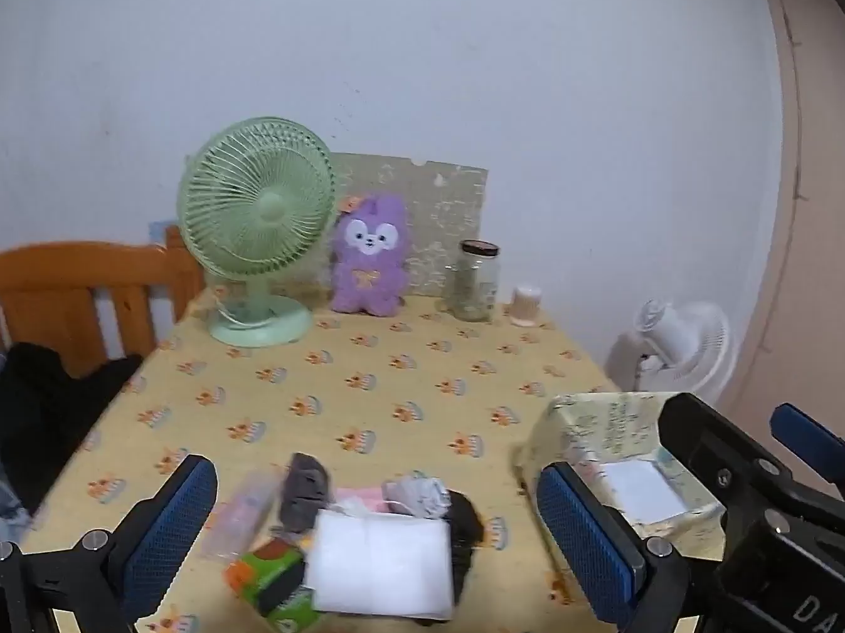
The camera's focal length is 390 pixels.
Prompt: Listing them right to left as the camera sees them, which should I name first, the purple plush or the white fan located at (689,341)?
Response: the white fan

Prompt: If you set aside whichever of the white soft pouch and the green fan located at (257,197) is farther from the camera, is the green fan located at (257,197) what remains?
Response: no

Prompt: When the wrist drifts right in the image from above the white fan located at (689,341), is it going away from or toward the white soft pouch?
Response: away from

Prompt: If a gripper can open just wide enough to grasp the white soft pouch, can it open wide enough to grasp the purple plush?
Response: no

Prompt: When packing a bag, which of the purple plush or the white soft pouch is the bulkier item to fit in?
Response: the purple plush

Prompt: Flicking between left and right images of a stereo camera here, which would appear to jump more: the white soft pouch or the green fan located at (257,197)?
Response: the white soft pouch

